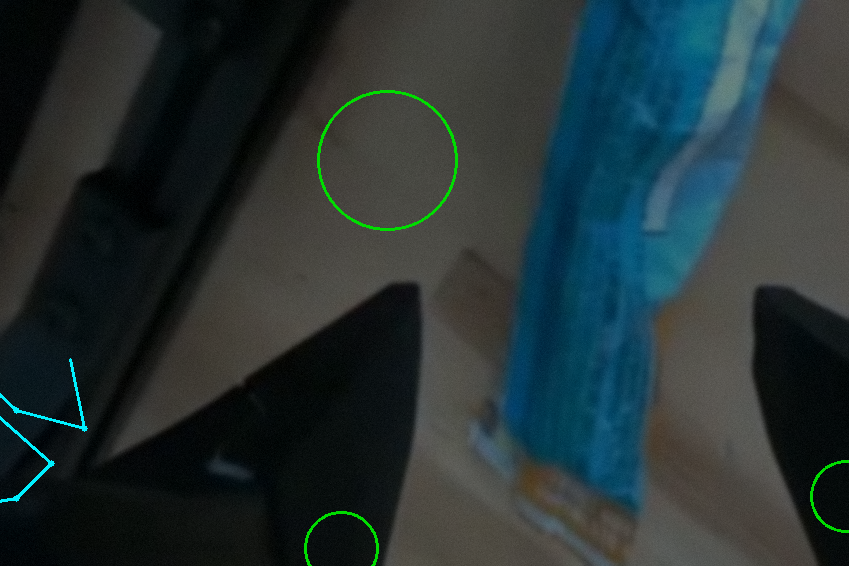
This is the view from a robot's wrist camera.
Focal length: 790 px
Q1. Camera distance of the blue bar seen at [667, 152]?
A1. 11.3 cm

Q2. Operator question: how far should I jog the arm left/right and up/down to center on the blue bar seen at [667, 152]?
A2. 1.2 cm to the right; 2.1 cm up

